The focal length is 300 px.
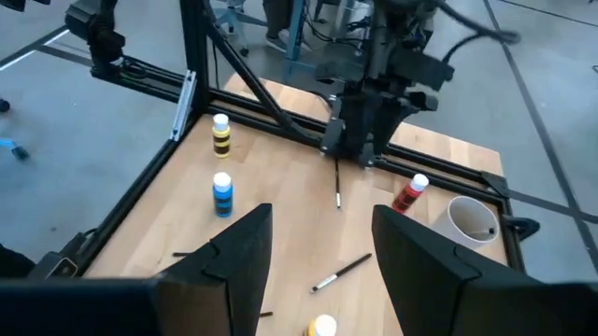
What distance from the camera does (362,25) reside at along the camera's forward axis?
8.185ft

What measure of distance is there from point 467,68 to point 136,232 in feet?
10.42

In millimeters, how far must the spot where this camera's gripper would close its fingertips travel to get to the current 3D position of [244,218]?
32

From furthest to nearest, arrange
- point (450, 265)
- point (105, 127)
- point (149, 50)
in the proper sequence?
point (149, 50) > point (105, 127) > point (450, 265)

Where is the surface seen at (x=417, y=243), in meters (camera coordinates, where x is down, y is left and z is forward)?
(0.019, -0.030, 0.075)

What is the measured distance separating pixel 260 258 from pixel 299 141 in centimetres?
63.3

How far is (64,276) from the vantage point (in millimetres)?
427

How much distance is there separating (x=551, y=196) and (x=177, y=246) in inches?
92.56

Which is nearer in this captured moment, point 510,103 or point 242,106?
point 242,106

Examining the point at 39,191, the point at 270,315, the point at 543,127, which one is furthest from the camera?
the point at 543,127

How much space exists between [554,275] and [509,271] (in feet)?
6.83

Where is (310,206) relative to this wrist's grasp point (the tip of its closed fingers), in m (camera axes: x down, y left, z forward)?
(0.063, -0.016, 0.498)

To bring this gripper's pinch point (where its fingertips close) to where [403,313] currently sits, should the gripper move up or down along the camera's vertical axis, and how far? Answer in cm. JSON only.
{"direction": "down", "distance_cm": 2.2}

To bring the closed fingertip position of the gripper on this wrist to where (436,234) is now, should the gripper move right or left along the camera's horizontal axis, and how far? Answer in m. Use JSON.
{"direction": "right", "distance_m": 0.027}

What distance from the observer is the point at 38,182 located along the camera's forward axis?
1.40 meters

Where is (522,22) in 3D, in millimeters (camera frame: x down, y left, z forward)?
(-1802, -2835, 3780)

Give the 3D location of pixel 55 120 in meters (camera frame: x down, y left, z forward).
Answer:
(-0.247, 1.320, 1.642)

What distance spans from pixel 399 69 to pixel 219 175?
31.2cm

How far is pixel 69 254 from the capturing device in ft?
1.44

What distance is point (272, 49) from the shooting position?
8.026 ft

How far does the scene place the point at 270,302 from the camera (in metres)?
0.48

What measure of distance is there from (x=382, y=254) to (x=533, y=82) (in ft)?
12.03

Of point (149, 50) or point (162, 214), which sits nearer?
point (162, 214)

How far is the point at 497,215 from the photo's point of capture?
672mm

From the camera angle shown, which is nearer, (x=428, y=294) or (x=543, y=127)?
(x=428, y=294)

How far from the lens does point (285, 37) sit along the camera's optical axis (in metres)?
2.42

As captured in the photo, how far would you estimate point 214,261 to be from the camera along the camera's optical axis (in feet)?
0.21
